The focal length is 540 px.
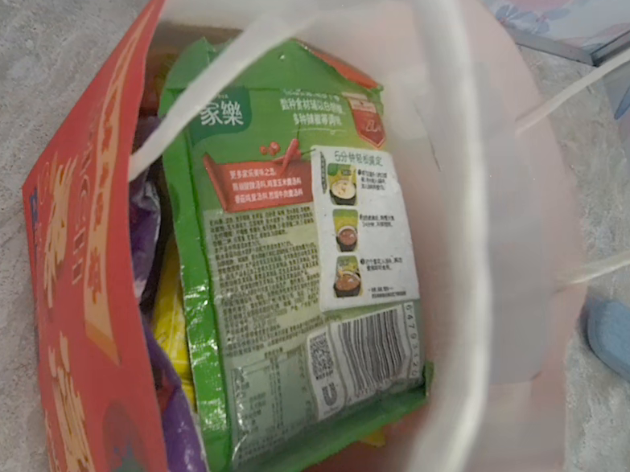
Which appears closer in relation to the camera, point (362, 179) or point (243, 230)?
point (243, 230)

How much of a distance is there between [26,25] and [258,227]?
0.307 meters

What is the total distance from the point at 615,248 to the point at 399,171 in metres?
0.563

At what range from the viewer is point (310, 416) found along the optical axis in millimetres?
204

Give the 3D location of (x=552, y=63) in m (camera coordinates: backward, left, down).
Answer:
(-0.783, -0.321, -0.226)

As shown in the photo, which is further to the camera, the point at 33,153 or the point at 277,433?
the point at 33,153

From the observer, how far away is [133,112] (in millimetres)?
128

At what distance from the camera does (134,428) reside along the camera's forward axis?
0.458 feet

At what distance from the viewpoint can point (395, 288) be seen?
0.240 m

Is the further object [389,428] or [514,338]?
[389,428]

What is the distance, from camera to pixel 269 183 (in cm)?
19.7

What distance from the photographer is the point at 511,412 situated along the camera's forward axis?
20.5cm

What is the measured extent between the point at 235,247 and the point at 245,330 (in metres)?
0.026

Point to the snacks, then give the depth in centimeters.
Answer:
(288, 245), 20.1 centimeters

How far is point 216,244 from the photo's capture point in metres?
0.179

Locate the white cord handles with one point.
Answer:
[467, 203]

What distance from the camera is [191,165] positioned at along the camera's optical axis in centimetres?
17.9

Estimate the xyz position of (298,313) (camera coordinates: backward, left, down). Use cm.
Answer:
(-20.1, 0.8, 2.6)

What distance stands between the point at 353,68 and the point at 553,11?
62.6cm
